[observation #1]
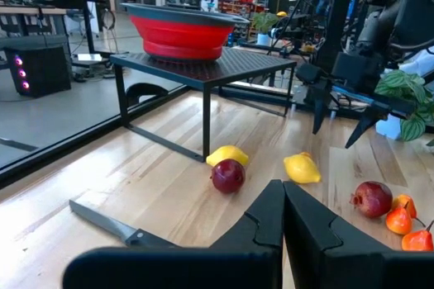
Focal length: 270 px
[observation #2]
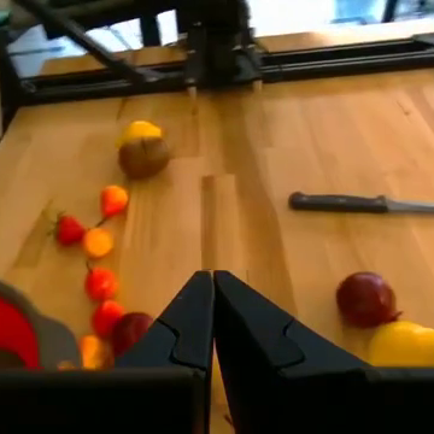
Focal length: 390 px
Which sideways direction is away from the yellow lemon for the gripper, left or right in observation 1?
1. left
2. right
1
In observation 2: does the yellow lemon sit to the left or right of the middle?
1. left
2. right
1
